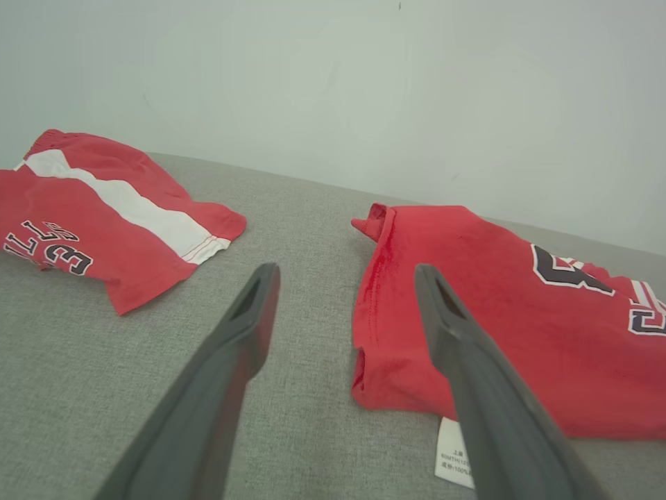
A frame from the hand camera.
Any garment in view?
Yes
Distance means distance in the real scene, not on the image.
Please give distance of point column 651, row 173 from point column 412, row 166.
Roughly 48.3 centimetres.
